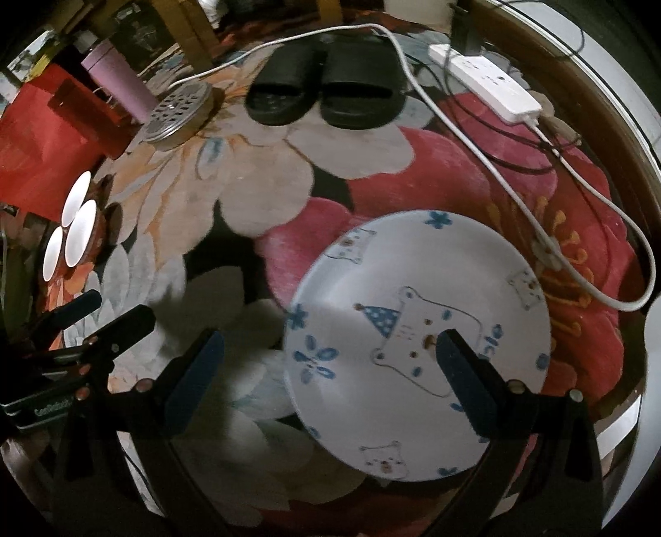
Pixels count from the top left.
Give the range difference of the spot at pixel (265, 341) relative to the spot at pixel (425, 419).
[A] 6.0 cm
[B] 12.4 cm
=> [A]
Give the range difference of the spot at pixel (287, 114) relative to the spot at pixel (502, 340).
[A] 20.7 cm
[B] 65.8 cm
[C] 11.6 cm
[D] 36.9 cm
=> [C]
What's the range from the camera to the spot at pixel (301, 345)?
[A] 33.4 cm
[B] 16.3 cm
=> [B]
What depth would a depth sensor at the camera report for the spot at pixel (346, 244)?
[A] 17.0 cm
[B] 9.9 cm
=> [A]
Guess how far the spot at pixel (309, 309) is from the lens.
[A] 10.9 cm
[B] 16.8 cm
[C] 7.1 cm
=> [B]
